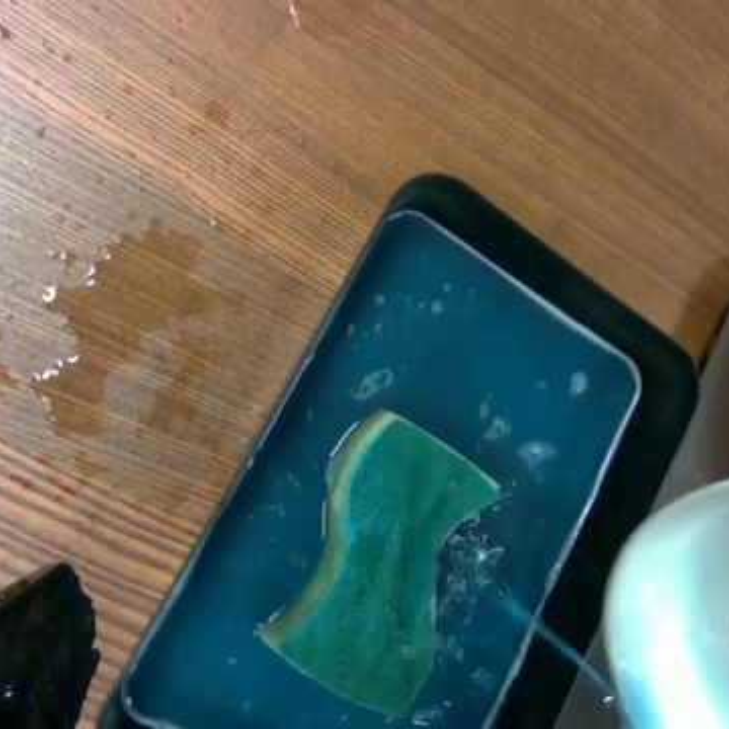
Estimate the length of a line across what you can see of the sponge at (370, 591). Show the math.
Physical size ~ 11.3 cm
Edge pixels: (328, 688), (436, 441)
Apparent size = sqrt((436 - 328)**2 + (688 - 441)**2) = 270 px
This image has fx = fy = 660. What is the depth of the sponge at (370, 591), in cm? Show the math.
Depth = focal length * physical size / apparent size = 660 * 11.3 / 270 = 27.6 cm
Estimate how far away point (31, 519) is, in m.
0.26
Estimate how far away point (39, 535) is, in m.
0.26
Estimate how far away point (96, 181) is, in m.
0.27
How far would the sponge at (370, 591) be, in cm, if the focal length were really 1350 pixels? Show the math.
Depth = focal length * physical size / apparent size = 1350 * 11.3 / 270 = 56.5 cm
